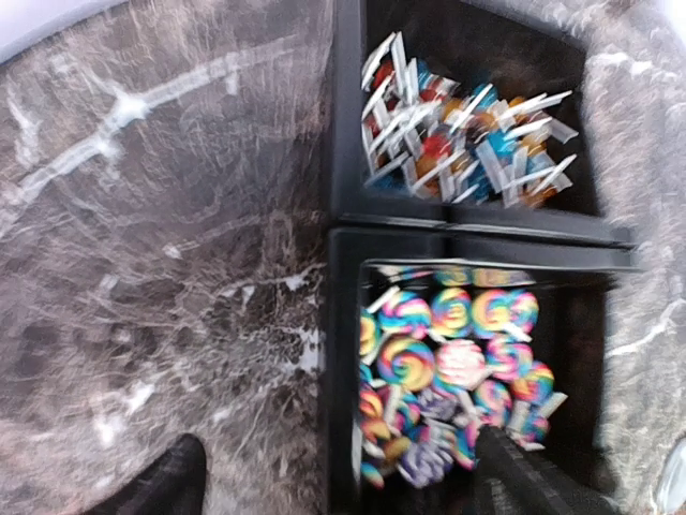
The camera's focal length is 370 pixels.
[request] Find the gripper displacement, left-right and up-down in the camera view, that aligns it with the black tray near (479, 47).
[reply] I'd say 7.4 centimetres right and 12.3 centimetres up.
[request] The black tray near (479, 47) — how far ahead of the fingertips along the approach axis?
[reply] About 13.2 centimetres along the axis.
